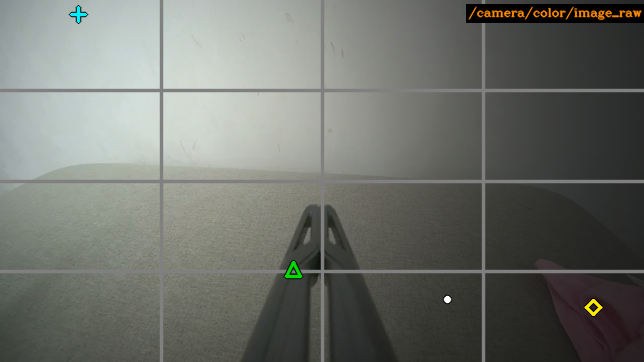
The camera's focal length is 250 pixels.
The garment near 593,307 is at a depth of 19.0 centimetres.
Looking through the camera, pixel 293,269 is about 7.3 centimetres away.
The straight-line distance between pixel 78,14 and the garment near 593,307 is 93.3 centimetres.
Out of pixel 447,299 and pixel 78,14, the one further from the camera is pixel 78,14.
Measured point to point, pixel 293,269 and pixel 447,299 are 21.6 centimetres apart.
